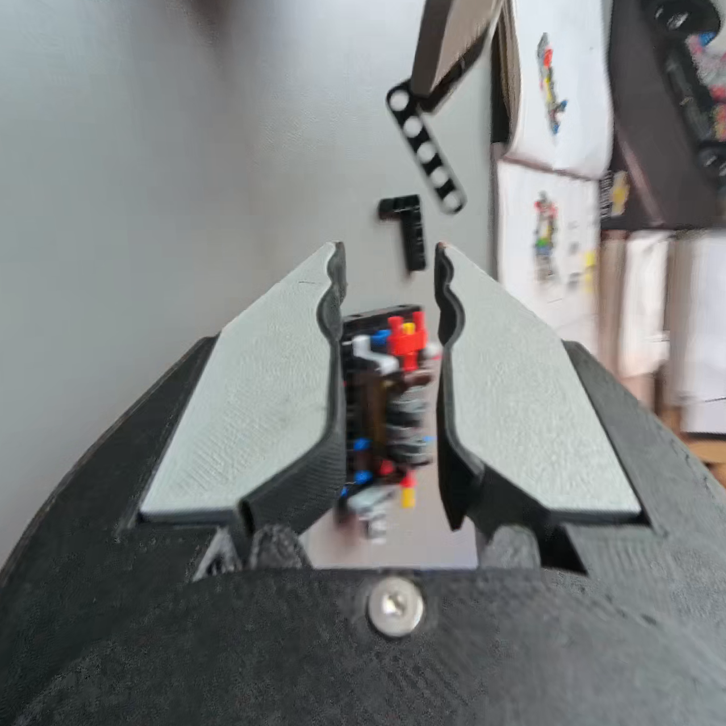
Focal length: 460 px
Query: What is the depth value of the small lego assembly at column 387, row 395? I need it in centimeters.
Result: 20.5 centimeters
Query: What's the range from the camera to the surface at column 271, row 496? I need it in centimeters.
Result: 7.0 centimeters
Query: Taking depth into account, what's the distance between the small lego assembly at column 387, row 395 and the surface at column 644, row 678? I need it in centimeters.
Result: 15.9 centimeters
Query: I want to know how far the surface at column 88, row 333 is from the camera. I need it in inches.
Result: 5.4 inches
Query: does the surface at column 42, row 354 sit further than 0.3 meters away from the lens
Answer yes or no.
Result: No
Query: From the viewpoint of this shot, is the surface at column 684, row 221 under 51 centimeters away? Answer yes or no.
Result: Yes
